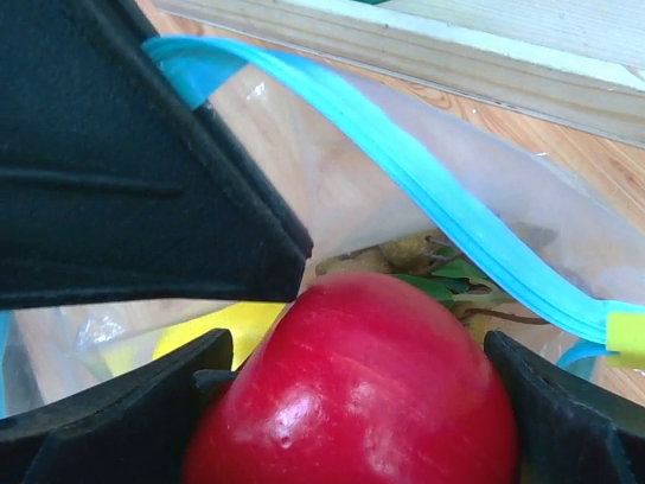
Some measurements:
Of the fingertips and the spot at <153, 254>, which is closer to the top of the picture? The spot at <153, 254>.
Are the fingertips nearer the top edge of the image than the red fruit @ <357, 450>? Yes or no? Yes.
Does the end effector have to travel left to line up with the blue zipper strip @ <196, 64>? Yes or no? Yes.
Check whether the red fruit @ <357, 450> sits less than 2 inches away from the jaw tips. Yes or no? No.
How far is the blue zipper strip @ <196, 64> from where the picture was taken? Around 3 inches.
